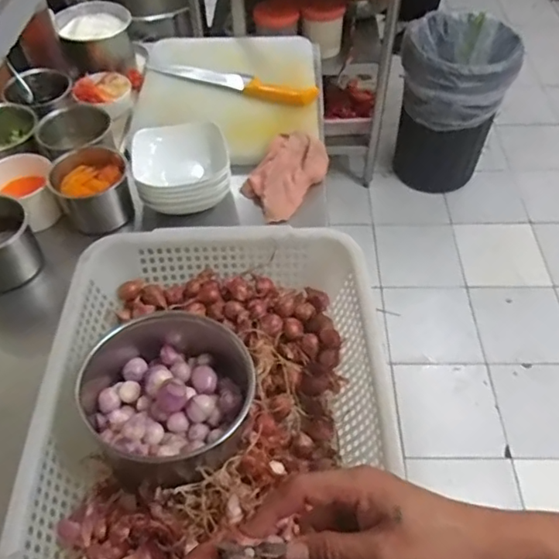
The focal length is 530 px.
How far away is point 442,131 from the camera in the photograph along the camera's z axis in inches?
71.96

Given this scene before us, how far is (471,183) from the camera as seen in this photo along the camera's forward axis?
2085 mm

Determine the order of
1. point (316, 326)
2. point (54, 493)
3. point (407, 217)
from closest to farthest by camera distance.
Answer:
point (54, 493)
point (316, 326)
point (407, 217)

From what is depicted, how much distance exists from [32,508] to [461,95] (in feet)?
5.30

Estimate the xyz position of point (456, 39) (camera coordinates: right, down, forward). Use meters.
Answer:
(0.593, -0.803, 1.768)

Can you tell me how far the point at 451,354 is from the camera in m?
1.67

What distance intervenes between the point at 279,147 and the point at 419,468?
1025mm

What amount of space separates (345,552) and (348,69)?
160.0 centimetres

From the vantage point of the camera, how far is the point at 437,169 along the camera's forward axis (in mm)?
1999

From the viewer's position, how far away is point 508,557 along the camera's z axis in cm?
32.5

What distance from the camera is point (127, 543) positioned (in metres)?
0.50

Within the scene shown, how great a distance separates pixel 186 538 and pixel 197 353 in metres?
0.22

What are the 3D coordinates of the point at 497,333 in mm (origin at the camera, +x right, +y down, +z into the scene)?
(704, 174, 1704)

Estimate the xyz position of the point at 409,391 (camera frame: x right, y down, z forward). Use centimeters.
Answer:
(39.3, 33.7, 159.1)

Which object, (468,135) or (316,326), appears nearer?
(316,326)

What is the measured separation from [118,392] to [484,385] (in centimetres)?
128.8

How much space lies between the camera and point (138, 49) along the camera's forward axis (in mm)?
1115

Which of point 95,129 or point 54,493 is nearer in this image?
point 54,493

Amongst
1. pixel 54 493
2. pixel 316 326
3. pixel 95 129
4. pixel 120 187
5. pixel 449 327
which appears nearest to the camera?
pixel 54 493

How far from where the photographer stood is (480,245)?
1869 millimetres

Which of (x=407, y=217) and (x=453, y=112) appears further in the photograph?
(x=407, y=217)

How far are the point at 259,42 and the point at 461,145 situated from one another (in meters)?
1.05

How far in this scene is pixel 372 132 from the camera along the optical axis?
6.170 ft
